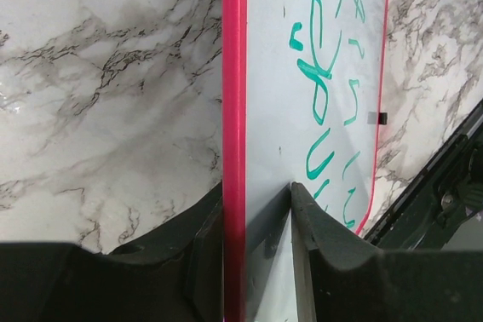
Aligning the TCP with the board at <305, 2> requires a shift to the right.
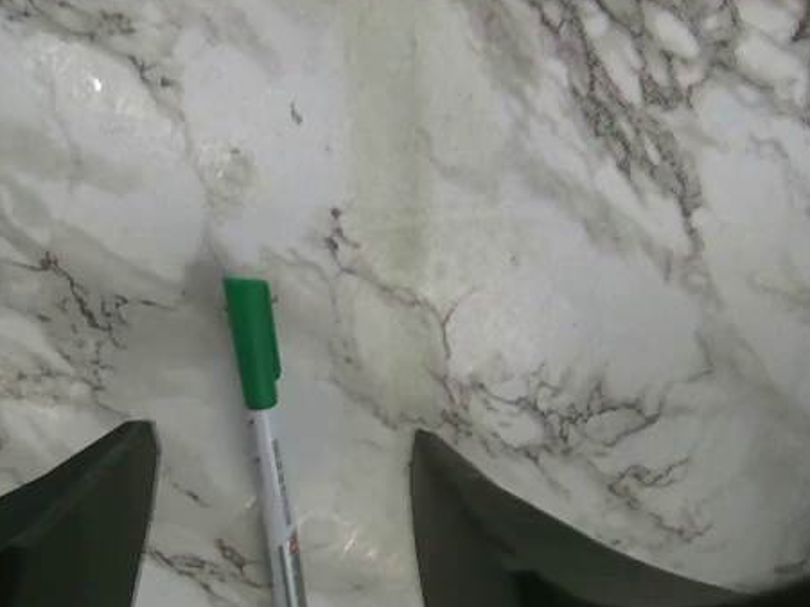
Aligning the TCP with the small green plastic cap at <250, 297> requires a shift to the left.
